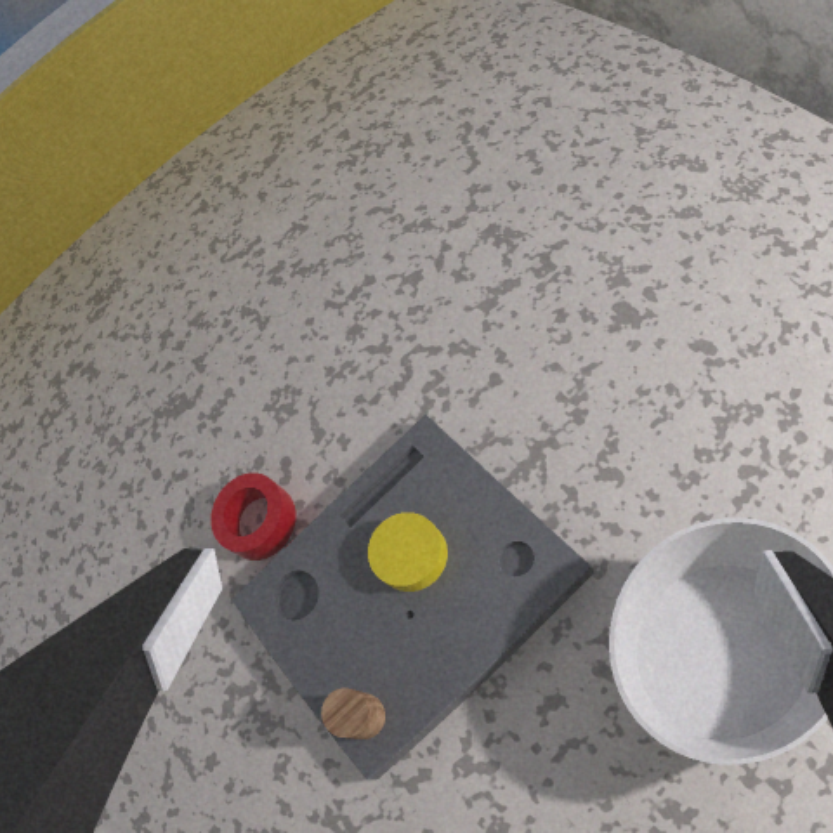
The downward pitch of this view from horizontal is 57°.
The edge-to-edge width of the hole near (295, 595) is 3 centimeters.
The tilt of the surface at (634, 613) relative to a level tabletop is 77°.
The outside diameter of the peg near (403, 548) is 4 centimeters.
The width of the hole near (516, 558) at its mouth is 2 centimeters.
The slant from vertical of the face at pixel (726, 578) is 90°.
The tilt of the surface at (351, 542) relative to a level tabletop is 0°.
